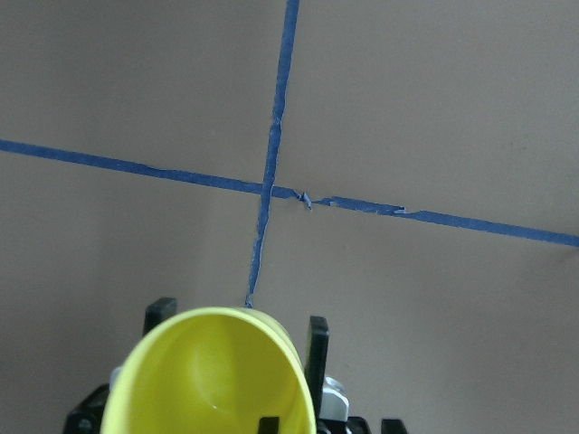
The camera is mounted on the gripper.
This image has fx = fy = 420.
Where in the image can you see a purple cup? I can't spot any purple cup.
